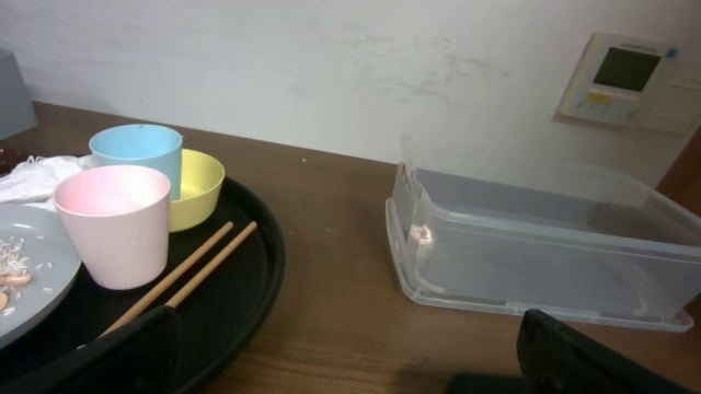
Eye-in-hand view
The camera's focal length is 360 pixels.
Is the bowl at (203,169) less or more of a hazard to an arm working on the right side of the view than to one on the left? less
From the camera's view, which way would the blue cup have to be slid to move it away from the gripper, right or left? left
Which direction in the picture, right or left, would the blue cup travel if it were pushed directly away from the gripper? left
